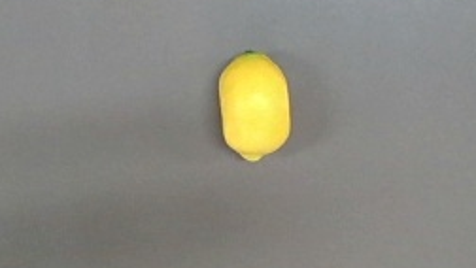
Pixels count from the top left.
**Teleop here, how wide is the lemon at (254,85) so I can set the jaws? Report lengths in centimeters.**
Best guess: 5.4 cm.

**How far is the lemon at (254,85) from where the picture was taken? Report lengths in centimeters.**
Close to 59.0 cm.

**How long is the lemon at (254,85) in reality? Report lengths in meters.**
I make the lemon at (254,85) about 0.089 m.

